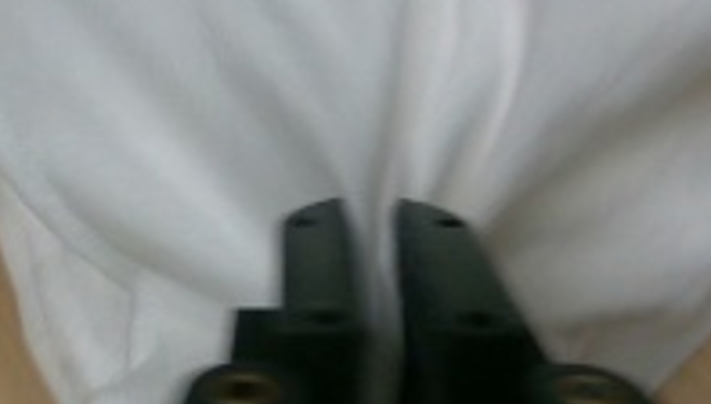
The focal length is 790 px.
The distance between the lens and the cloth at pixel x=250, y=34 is 6 in.
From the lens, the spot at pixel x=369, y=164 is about 5 in away.
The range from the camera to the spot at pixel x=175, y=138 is 6 in.
